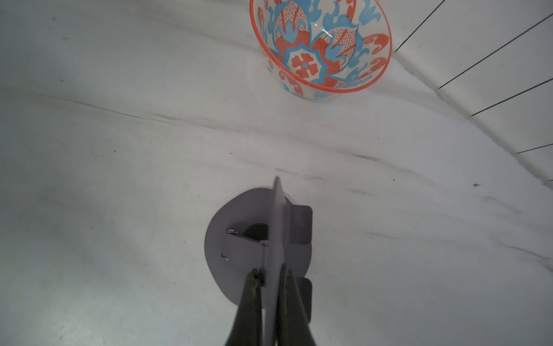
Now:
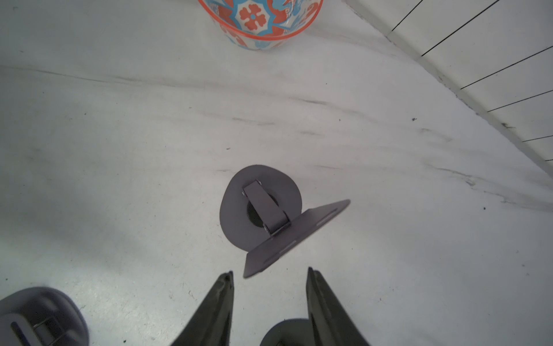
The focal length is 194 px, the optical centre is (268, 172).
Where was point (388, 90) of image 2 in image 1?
[444, 150]
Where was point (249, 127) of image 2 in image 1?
[294, 180]
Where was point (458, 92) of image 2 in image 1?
[518, 157]
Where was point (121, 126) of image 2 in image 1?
[151, 168]
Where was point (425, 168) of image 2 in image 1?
[494, 245]
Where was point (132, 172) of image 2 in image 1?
[155, 225]
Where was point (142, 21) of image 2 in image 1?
[191, 60]
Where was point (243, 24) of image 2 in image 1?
[294, 72]
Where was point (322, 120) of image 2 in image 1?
[373, 178]
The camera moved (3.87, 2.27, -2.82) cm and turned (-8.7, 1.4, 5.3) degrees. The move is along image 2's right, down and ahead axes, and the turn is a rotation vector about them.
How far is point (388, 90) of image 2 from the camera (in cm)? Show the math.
In image 1: (444, 150)
Lens distortion: small
With the camera's turn undone = (444, 150) rotated by (8.7, -1.4, -5.3) degrees = (437, 104)
Disparity in x = 437 - 388 = 49 px
Pixels from centre = 437 - 268 = 169 px
Depth = (focal length × move right - pixels from centre × move ahead) / disparity = (194 × 3.87 - 169 × (-2.82)) / 49 = (750.78 - (-476.58)) / 49 = 1227.36 / 49 = 25.0 cm
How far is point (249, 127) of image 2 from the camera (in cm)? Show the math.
In image 1: (294, 180)
Lens distortion: small
With the camera's turn undone = (294, 180) rotated by (8.7, -1.4, -5.3) degrees = (289, 148)
Disparity in x = 289 - 249 = 40 px
Pixels from centre = 289 - 268 = 21 px
Depth = (focal length × move right - pixels from centre × move ahead) / disparity = (194 × 3.87 - 21 × (-2.82)) / 40 = (750.78 - (-59.22)) / 40 = 810 / 40 = 20.2 cm
